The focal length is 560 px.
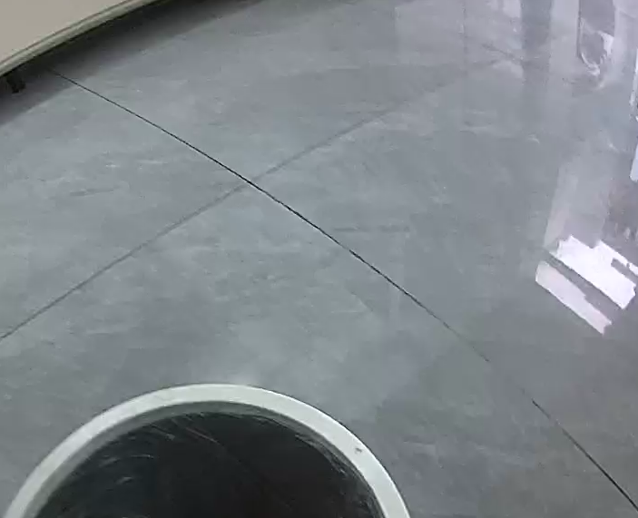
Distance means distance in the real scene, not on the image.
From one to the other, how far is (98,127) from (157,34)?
0.58 metres

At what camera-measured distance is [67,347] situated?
27.96 inches

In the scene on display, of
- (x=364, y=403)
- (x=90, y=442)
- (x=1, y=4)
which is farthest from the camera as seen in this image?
(x=1, y=4)

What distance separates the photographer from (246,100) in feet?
3.87

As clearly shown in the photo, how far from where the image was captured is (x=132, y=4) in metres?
1.49

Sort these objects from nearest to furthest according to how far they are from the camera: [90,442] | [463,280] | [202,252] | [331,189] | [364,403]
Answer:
[90,442], [364,403], [463,280], [202,252], [331,189]

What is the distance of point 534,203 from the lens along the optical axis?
0.86 meters

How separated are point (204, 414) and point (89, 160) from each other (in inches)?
35.56

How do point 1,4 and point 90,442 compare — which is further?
point 1,4

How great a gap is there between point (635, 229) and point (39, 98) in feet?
4.76

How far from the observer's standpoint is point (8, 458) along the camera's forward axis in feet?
1.92

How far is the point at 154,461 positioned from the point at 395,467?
30.5cm

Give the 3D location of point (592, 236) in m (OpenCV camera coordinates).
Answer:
(0.432, -0.060, 0.809)

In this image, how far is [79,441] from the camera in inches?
12.06

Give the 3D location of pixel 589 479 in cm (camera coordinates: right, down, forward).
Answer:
(31.3, 21.3, 53.4)

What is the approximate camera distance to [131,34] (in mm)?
1633

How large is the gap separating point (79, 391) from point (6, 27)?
3.762ft

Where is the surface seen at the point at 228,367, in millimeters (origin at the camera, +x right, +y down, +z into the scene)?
(-111, 133, 666)

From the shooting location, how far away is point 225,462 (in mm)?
349

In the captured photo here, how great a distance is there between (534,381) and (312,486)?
0.40 metres

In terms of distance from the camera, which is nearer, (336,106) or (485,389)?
(485,389)

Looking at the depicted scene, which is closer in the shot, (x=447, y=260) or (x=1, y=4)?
(x=447, y=260)

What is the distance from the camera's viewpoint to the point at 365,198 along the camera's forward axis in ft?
2.92
